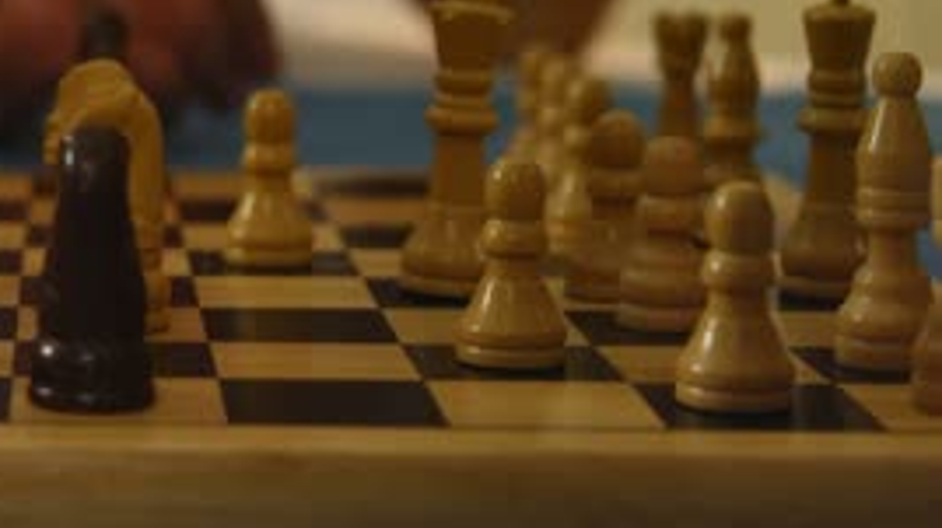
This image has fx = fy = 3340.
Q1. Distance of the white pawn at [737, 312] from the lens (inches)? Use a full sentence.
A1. The camera sees the white pawn at [737, 312] at a depth of 26 in.

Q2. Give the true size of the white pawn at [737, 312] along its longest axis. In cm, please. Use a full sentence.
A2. The true length of the white pawn at [737, 312], not its pixel size, is 4 cm.

